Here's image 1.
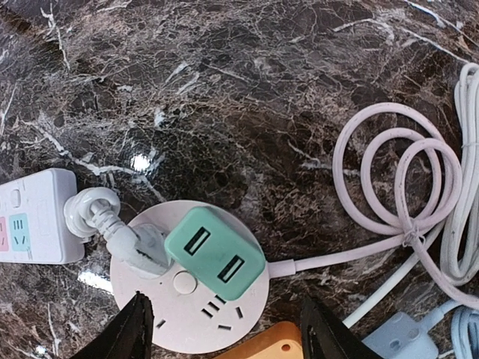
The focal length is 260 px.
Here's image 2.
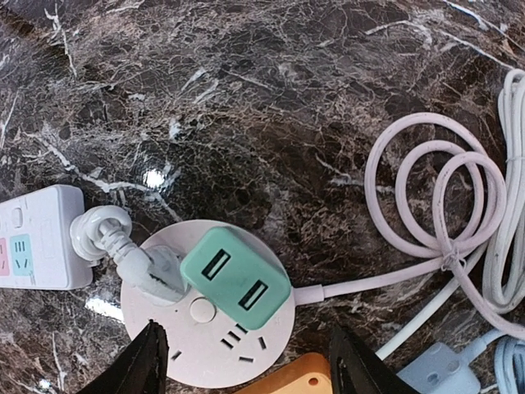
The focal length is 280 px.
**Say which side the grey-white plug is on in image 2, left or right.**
Left

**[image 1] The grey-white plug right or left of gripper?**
Left

